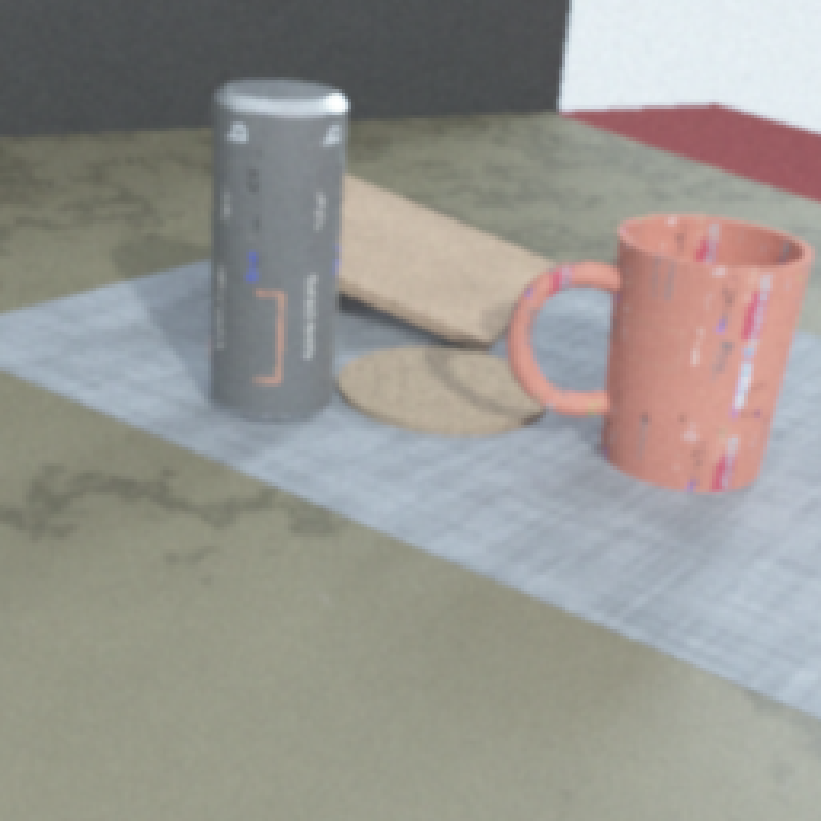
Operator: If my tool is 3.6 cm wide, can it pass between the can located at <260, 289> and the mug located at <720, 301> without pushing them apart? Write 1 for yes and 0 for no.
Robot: 1
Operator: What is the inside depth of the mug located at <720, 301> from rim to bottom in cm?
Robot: 8.6
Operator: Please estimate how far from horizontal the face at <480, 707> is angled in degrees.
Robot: 0
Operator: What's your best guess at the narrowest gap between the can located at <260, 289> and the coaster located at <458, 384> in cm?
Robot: 0.5
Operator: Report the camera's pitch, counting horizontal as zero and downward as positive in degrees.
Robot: 23
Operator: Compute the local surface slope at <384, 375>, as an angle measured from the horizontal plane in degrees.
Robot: 0
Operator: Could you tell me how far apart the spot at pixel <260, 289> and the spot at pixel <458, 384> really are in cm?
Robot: 11.5
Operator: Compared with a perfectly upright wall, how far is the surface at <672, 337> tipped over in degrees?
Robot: 3
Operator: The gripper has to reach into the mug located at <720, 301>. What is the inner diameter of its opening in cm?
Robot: 6.9
